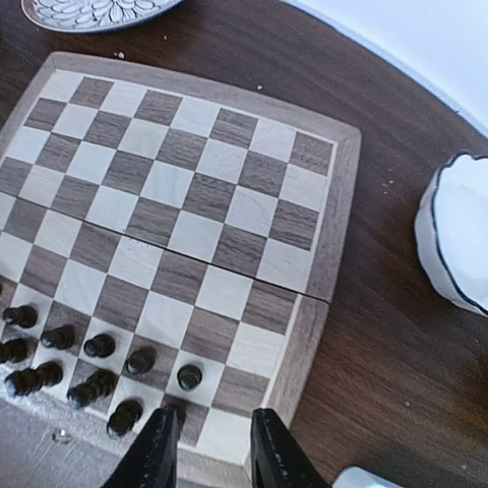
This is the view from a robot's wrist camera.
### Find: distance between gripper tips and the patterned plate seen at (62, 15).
15.7in.

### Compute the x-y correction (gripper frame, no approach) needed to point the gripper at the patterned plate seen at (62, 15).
Left 6.4in and up 7.6in.

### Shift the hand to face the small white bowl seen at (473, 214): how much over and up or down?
Right 9.6in and up 0.3in.

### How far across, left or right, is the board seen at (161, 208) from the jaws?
Left 1.3in.

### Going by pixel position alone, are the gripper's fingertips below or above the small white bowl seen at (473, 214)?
Below.

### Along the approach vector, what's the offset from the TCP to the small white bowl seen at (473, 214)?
7.2in.

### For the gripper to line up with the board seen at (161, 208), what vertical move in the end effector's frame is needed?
Up 0.6in.

